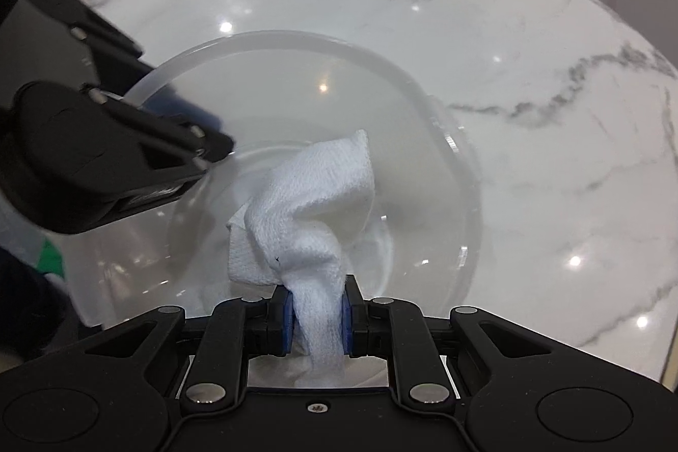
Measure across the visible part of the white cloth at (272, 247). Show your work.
Actual size: about 4.0 cm
Edge pixels: (230, 240), (346, 261)
Apparent size = sqrt((346 - 230)^2 + (261 - 240)^2) = 118 px
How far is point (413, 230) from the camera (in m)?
0.21
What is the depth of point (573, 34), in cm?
30.6
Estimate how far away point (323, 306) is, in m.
0.12
